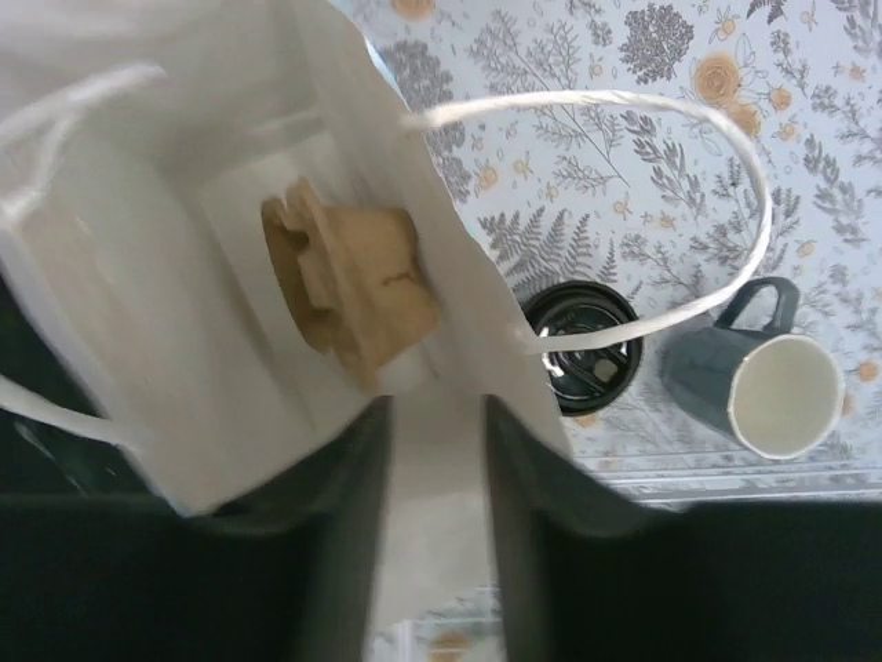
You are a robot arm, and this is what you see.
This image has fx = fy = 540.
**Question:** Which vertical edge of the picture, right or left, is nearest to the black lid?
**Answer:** right

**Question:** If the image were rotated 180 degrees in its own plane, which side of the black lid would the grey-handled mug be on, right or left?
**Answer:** left

